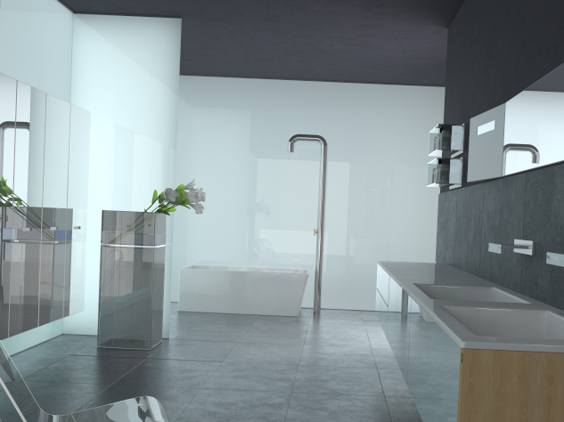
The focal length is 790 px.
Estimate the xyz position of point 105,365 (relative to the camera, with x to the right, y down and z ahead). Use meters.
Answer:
(-1.70, 1.49, 7.69)

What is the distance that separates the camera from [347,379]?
290 inches

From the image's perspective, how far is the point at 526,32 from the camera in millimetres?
5236

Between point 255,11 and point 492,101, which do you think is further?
point 255,11

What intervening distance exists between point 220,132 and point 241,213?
54.6 inches

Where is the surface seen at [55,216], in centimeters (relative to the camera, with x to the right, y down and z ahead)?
(-223, 6, 798)

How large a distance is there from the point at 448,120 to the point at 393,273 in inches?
119

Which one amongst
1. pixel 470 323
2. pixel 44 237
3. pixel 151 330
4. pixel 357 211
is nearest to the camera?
pixel 470 323

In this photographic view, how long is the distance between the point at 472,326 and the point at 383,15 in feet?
18.2

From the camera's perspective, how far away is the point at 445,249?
835cm

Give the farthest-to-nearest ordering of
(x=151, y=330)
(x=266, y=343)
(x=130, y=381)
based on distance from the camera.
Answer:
(x=266, y=343), (x=151, y=330), (x=130, y=381)

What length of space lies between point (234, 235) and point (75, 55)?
462 cm

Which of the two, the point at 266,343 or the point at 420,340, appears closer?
the point at 420,340

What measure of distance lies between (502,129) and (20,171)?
13.6 feet

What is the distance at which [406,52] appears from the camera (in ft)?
34.9

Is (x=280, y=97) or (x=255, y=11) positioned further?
(x=280, y=97)

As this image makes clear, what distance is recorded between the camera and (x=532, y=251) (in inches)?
183

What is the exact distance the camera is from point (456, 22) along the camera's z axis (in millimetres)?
8527

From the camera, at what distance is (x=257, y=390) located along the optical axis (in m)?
6.79

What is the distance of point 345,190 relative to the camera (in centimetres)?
1309

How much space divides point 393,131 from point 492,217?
285 inches

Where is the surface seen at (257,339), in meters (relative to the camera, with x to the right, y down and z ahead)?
(-0.29, 1.57, 9.59)

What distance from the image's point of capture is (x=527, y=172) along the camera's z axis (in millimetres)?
4903
